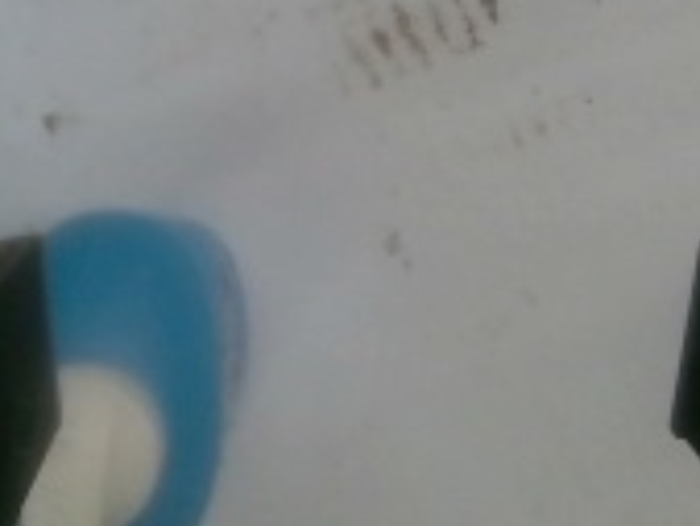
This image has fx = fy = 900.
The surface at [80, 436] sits 0.163m from the camera.
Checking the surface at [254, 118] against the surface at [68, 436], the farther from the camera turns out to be the surface at [254, 118].
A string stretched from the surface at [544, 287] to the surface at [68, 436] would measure 0.245m.
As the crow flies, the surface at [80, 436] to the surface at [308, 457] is 0.208m.
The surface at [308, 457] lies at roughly 0.362m from the camera.
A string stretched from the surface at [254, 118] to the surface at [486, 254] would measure 0.108m.
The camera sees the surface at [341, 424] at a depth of 0.363m.
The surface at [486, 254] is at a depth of 0.367m.
